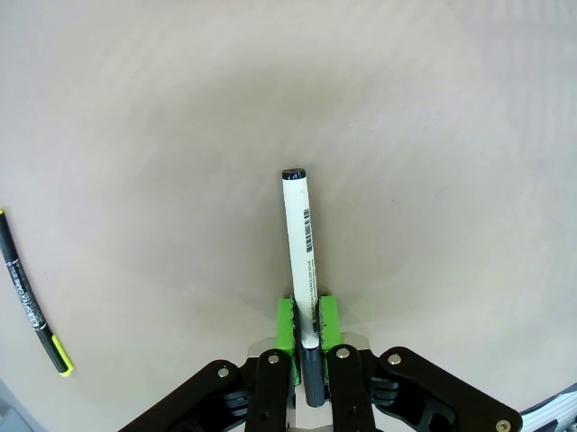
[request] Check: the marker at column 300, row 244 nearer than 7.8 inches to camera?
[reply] yes
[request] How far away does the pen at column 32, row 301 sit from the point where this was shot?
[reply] 6.7 inches
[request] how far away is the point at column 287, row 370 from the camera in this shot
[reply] 3.8 inches
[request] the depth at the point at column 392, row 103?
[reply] 4.9 inches
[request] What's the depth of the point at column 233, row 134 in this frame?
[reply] 5.2 inches
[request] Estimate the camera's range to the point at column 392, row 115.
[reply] 4.9 inches
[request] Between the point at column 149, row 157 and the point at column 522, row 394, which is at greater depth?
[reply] the point at column 522, row 394
